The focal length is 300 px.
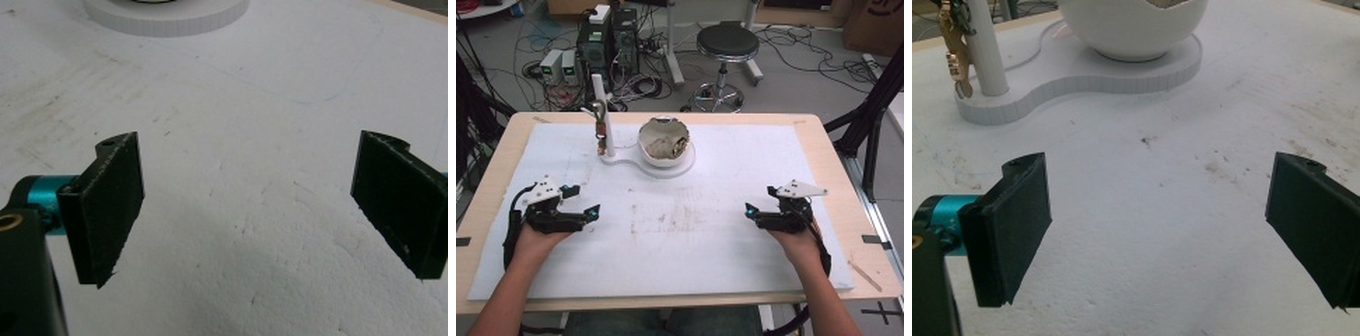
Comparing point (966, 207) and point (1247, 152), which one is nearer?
point (966, 207)

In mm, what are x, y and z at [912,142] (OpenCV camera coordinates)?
(-153, -18, 205)

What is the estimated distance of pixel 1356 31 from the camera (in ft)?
1.442

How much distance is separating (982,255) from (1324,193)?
0.287ft

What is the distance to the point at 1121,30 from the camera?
24.0 cm

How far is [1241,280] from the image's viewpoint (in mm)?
151

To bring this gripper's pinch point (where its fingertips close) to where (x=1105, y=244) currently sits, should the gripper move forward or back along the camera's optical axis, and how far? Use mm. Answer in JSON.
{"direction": "forward", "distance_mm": 46}

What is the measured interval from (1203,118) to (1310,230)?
0.573 ft

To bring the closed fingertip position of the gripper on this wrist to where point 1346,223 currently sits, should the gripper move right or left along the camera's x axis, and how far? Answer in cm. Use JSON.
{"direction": "right", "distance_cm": 4.2}

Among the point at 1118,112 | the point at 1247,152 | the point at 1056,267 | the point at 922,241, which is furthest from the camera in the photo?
the point at 1118,112

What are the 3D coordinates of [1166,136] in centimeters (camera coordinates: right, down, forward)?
(2.3, -2.4, 22.9)

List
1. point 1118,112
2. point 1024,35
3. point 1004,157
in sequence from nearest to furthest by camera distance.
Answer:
point 1004,157, point 1118,112, point 1024,35

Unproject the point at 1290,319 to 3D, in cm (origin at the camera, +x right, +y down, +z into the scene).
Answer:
(7.1, 7.0, 13.9)

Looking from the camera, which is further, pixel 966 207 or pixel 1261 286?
pixel 1261 286

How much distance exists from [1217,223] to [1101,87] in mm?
157

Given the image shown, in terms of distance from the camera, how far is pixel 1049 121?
0.233m

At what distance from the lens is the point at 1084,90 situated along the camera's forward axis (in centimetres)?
26.5

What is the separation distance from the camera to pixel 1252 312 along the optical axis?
0.460 feet

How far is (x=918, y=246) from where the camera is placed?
63 mm

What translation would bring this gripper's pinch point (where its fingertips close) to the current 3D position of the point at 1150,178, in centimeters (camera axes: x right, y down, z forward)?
(0.1, -0.1, 8.3)

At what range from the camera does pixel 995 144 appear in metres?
0.209

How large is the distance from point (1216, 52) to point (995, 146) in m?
0.267

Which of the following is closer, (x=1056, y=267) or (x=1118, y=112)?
(x=1056, y=267)

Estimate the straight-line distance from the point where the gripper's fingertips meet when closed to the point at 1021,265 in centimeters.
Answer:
5.4

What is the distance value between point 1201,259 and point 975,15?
20.3cm

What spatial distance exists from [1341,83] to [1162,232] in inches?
10.96

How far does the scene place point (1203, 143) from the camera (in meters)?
0.227
